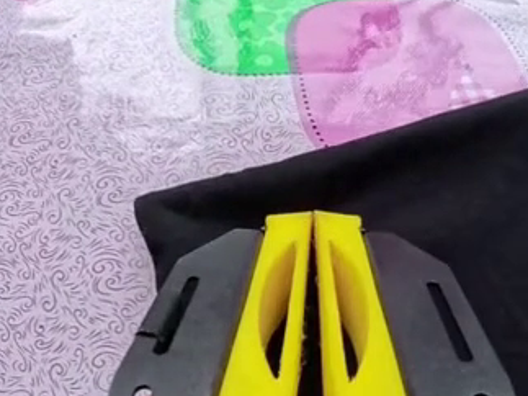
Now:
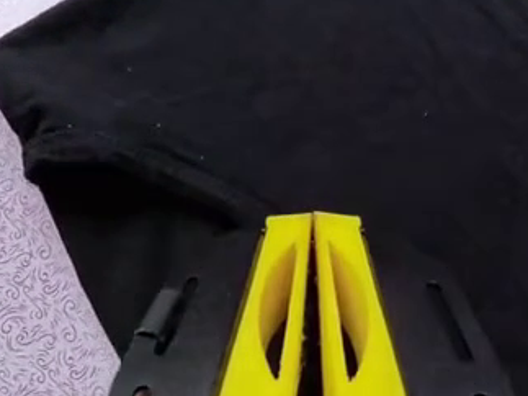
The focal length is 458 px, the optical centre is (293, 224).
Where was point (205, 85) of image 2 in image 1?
hidden
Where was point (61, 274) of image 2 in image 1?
out of view
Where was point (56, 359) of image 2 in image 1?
out of view
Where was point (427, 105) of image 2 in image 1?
out of view
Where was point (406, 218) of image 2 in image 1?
out of view
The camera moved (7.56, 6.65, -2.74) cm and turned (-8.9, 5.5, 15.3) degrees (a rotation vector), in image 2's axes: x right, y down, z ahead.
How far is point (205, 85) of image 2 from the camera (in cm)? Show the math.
Match in image 1: hidden, so can't triangulate
Depth ≈ 19.0 cm
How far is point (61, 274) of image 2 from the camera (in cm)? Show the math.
Match in image 1: out of view, so can't triangulate
Depth ≈ 17.3 cm
